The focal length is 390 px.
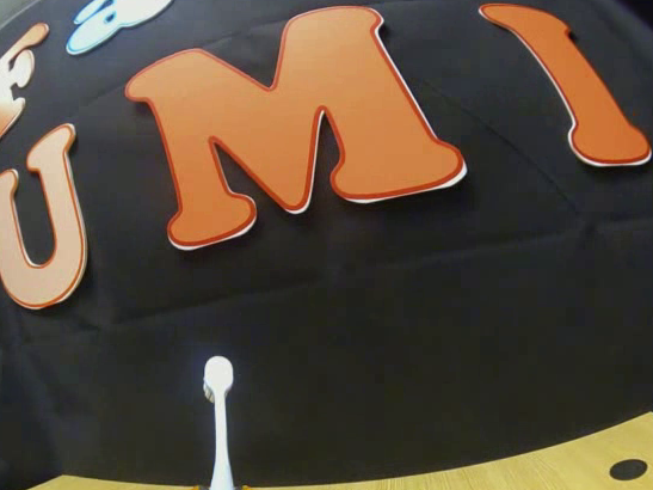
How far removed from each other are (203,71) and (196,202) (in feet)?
0.651

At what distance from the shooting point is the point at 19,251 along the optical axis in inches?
18.66

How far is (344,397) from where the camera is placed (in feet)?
1.369

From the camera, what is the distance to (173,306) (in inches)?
17.38

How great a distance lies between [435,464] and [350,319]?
244 mm

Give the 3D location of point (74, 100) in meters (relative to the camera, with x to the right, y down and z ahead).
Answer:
(-0.350, -0.278, 0.460)

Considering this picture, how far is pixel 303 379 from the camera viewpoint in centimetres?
42.3

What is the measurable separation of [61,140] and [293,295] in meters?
0.432

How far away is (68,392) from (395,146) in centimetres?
59.9

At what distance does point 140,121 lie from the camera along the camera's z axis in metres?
0.442

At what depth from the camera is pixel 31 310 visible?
0.465m

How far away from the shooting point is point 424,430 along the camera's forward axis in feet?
1.330

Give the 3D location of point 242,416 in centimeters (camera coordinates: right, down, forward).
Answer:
(-9.9, 24.5, 43.2)

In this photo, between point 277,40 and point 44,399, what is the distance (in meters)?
0.693

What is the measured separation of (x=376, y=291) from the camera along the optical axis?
41.2 cm

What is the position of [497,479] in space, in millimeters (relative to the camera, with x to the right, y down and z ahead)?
(233, 287, 349)

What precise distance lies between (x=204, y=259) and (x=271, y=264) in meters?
0.081

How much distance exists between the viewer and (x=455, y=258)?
401mm
